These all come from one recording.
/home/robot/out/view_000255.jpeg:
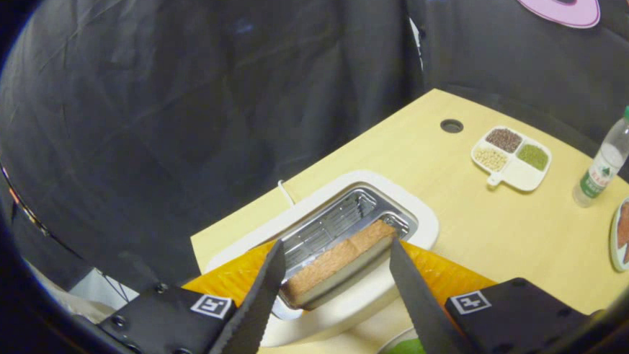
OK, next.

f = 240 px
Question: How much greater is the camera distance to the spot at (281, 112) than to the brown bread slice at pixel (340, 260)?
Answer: 52.9 cm.

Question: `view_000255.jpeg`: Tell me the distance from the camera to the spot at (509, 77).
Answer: 41.6 cm.

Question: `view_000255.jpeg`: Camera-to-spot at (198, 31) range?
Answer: 42.3 cm.

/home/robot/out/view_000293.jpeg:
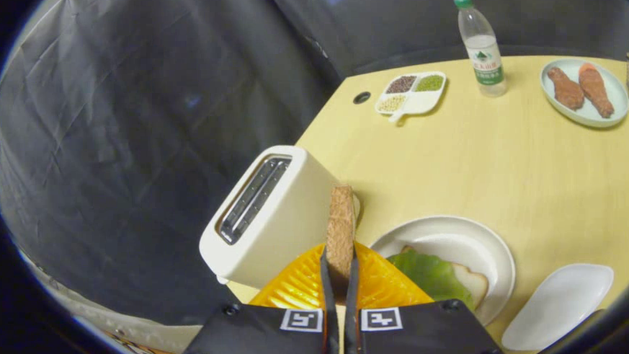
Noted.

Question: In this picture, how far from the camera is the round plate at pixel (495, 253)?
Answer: 19.9 cm.

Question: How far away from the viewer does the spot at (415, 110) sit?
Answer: 42.8 cm.

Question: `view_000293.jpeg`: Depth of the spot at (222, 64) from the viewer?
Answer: 70.8 cm.

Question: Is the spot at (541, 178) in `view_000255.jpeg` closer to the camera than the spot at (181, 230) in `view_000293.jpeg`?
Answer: Yes.

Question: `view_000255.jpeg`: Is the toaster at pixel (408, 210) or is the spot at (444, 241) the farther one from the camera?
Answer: The spot at (444, 241).

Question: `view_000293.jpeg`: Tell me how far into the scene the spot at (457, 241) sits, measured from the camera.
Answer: 24.5 cm.

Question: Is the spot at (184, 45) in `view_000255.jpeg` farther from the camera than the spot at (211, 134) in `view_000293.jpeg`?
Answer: No.

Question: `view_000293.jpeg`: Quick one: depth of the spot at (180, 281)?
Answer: 75.1 cm.

